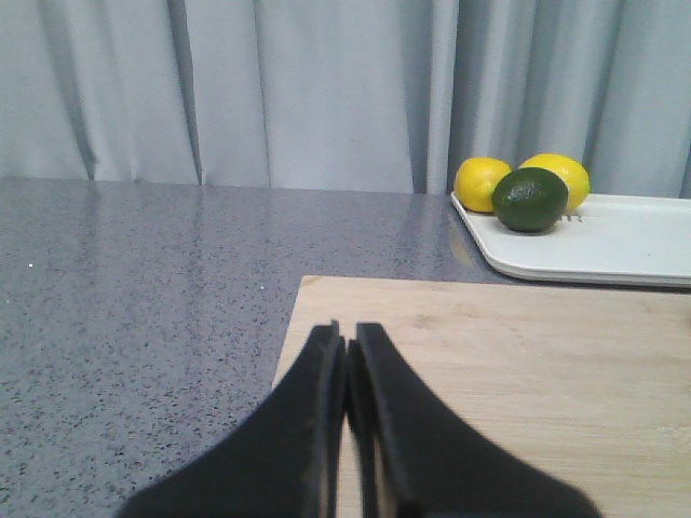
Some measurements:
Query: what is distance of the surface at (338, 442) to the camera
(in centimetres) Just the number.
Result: 9.6
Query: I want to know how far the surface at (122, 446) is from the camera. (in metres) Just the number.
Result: 0.236
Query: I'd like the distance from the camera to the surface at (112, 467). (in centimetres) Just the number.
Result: 22.4
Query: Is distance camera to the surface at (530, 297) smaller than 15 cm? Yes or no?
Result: no
